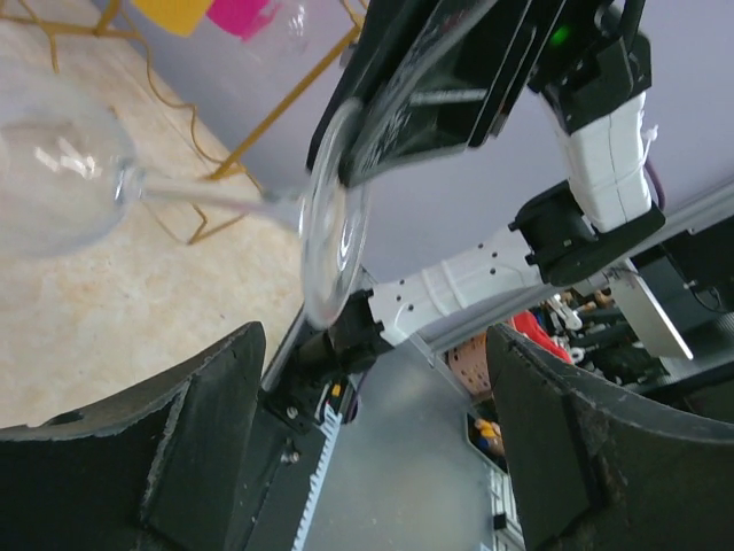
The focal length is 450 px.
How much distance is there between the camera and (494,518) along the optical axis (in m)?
0.79

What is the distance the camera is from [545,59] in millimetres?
260

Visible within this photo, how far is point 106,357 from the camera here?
421 mm

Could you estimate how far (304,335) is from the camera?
2.120 feet

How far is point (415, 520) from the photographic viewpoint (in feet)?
2.08

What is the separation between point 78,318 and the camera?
0.42m

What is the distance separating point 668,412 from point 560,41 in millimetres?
243

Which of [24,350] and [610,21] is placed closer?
[610,21]

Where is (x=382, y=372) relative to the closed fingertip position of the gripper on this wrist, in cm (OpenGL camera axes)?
(1.5, -14.4, -61.2)

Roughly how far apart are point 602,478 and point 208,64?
0.84 metres

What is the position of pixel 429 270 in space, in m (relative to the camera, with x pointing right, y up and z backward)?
(0.067, 0.007, -0.532)

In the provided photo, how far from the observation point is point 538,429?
99mm

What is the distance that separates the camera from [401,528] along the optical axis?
0.60m

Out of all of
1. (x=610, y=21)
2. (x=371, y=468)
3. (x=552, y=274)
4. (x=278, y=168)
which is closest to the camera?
(x=610, y=21)

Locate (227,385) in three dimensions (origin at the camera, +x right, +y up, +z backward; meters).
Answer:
(-0.036, -0.027, -0.112)

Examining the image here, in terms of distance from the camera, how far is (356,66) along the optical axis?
0.436 feet

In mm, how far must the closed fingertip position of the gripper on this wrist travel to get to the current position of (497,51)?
112

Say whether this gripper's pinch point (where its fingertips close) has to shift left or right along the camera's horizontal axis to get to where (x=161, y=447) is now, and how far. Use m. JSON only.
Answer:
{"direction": "left", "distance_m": 0.038}

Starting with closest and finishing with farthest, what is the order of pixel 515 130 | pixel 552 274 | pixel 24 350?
pixel 24 350, pixel 552 274, pixel 515 130

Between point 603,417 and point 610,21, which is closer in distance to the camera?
point 603,417

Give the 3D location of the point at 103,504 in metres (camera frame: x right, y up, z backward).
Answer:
(-0.038, -0.033, -0.063)

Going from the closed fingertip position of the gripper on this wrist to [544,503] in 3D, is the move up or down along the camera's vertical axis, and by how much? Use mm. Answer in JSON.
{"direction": "down", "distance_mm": 30}

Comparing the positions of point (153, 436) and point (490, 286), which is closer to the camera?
point (153, 436)

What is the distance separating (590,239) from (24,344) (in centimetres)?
53.0

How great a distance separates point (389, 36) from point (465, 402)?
0.89m

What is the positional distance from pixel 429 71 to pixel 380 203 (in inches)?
26.68

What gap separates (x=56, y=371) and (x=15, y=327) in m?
0.05
